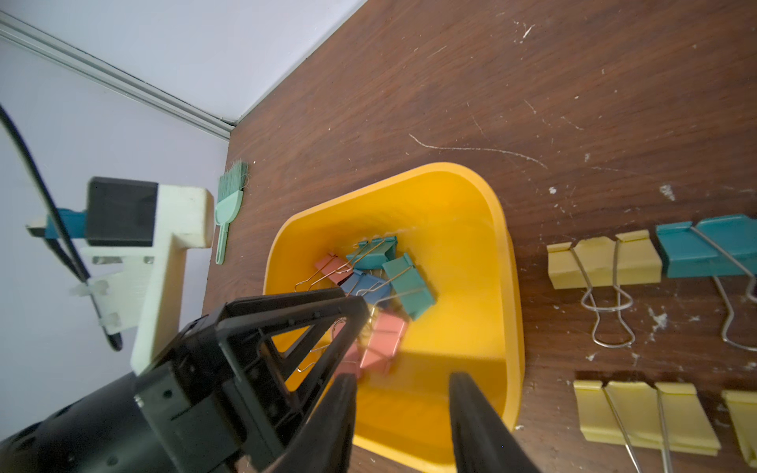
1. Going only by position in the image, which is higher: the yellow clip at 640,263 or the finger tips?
the yellow clip at 640,263
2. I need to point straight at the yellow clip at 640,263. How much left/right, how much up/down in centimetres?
13.3 right, 1.3 up
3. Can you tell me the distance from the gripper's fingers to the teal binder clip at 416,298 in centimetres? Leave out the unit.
13.0
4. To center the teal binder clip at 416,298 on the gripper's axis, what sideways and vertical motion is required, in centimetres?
2.2 right, 5.3 down
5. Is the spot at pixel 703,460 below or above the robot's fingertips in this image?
below
